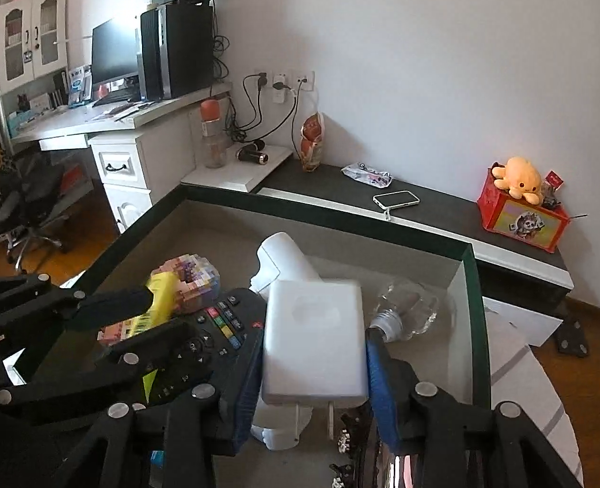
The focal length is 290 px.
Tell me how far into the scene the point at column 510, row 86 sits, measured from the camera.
Roughly 722mm
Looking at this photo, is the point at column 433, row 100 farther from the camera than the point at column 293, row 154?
No
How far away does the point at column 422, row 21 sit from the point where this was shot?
Roughly 720mm
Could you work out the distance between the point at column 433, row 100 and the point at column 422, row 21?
Roughly 304mm
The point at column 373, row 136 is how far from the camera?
Roughly 1046mm
